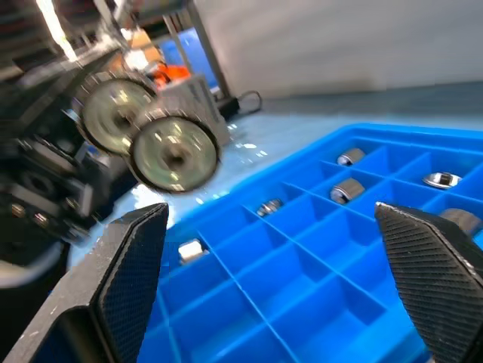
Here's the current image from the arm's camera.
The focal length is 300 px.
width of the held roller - 1.3 inches.
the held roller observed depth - 4.6 inches.
